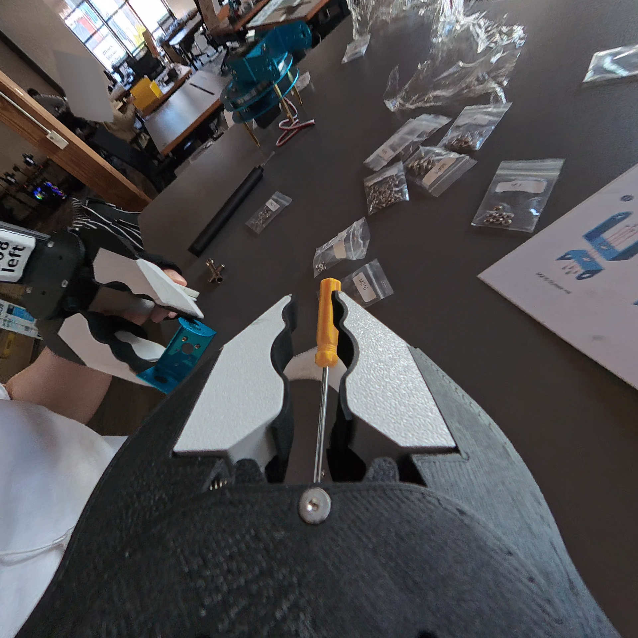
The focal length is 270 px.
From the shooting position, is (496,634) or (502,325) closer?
(496,634)

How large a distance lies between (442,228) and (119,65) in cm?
762.3

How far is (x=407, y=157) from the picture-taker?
274mm

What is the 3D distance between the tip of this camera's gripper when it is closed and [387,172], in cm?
19.4

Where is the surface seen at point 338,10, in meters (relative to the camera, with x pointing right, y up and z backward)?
(0.149, 2.371, -2.057)

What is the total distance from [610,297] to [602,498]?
0.102 meters

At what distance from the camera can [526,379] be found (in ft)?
0.494

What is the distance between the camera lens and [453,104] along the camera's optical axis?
0.916ft

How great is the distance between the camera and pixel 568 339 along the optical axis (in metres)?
0.148

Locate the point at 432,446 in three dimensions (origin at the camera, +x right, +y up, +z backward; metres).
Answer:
(0.027, -0.031, -0.064)

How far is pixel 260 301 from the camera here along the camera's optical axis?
0.277 m

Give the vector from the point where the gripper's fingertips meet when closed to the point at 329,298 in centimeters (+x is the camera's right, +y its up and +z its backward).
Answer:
(0.8, -0.1, -0.4)

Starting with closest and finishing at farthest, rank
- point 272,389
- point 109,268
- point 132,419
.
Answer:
point 272,389, point 109,268, point 132,419

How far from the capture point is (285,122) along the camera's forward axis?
0.415 m

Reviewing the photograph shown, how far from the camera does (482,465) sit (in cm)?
6.0

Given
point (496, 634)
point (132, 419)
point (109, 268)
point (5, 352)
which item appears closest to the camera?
point (496, 634)

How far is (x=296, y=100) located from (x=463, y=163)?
0.371 m

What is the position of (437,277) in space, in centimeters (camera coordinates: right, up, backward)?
(8.9, 3.1, -20.2)

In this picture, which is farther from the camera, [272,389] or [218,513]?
[272,389]

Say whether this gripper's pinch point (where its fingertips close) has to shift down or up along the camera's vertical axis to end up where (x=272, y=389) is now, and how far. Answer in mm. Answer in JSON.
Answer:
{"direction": "down", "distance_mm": 34}

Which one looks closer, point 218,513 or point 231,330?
point 218,513

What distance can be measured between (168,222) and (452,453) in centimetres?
54.5

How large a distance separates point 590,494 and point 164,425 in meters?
0.179

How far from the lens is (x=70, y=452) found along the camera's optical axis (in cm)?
22.7

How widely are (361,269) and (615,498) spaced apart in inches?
7.58

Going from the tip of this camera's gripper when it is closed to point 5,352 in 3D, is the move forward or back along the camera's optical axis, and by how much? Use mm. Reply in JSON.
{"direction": "forward", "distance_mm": 2226}

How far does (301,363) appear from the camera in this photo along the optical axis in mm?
212
